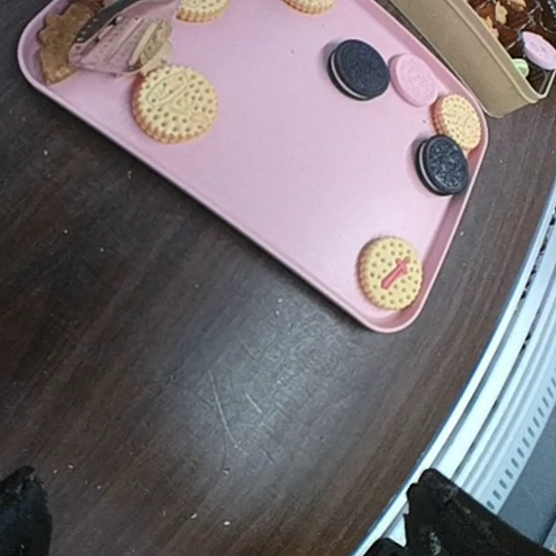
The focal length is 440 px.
In the plane perpendicular to the gripper's axis, the tool must move to align with the pink cookie seen at <414, 81> by 0.14 m right and 0.10 m up.
Pointing the fingers straight at the pink tray seen at <306, 166> calls for a shift of 0.05 m right and 0.04 m up.
Moving straight along its axis, the tool tip reaches the level of the pink tray seen at <306, 166> after 0.21 m.
